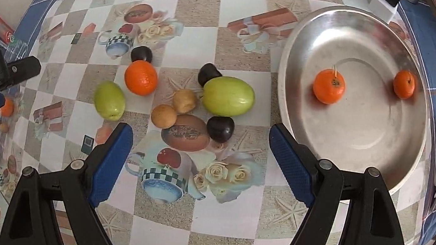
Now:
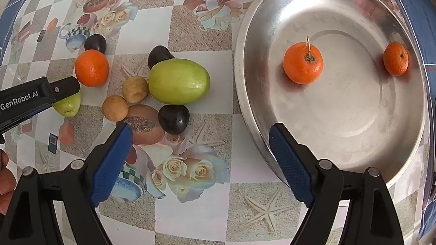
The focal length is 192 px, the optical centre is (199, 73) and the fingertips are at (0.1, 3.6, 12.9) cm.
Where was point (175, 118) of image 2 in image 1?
[223, 127]
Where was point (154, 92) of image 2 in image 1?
[208, 105]
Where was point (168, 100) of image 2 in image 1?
[218, 112]
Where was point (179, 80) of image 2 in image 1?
[232, 95]
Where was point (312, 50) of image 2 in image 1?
[338, 76]
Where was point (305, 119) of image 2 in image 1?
[326, 133]
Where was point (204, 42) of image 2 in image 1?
[247, 63]
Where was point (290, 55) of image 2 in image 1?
[320, 79]
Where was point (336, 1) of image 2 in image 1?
[358, 32]
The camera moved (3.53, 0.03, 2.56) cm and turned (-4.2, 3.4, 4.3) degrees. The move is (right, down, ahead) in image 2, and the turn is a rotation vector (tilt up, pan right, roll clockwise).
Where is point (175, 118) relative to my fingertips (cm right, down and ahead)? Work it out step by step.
Match in image 1: (223, 127)
Lens distortion: small
Without the rotation = (223, 127) rotated by (4.2, -3.4, -4.3) degrees = (215, 110)
Parallax in x = 215 − 175 = 40 px
Pixels from centre = 215 − 199 = 16 px
Depth = (focal length × move right − pixels from centre × move ahead) ÷ parallax = (192 × 3.53 − 16 × 2.56) ÷ 40 = (677.76 − 40.96) ÷ 40 = 636.8 ÷ 40 = 15.9 cm
Right of the camera = (x − centre x) × depth ÷ focal length = (175 − 199) × 15.9 ÷ 192 = -2.0 cm
Down from the camera = (y − centre y) × depth ÷ focal length = (118 − 73) × 15.9 ÷ 192 = 3.7 cm
From the fingertips = (right, down, depth) − fingertips = (-2.0, 3.7, 15.9) − (0.1, 3.6, 12.9) = (-2.1, 0.1, 3.0) cm
Between the fingers? no
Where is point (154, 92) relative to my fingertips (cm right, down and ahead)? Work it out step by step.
Match in image 1: (208, 105)
Lens distortion: small
Without the rotation = (208, 105) rotated by (4.2, -3.4, -4.3) degrees = (198, 90)
Parallax in x = 198 − 154 = 44 px
Pixels from centre = 198 − 199 = -1 px
Depth = (focal length × move right − pixels from centre × move ahead) ÷ parallax = (192 × 3.53 − (-1) × 2.56) ÷ 44 = (677.76 − (-2.56)) ÷ 44 = 680.32 ÷ 44 = 15.5 cm
Right of the camera = (x − centre x) × depth ÷ focal length = (154 − 199) × 15.5 ÷ 192 = -3.6 cm
Down from the camera = (y − centre y) × depth ÷ focal length = (92 − 73) × 15.5 ÷ 192 = 1.5 cm
From the fingertips = (right, down, depth) − fingertips = (-3.6, 1.5, 15.5) − (0.1, 3.6, 12.9) = (-3.7, -2.1, 2.6) cm
Between the fingers? no
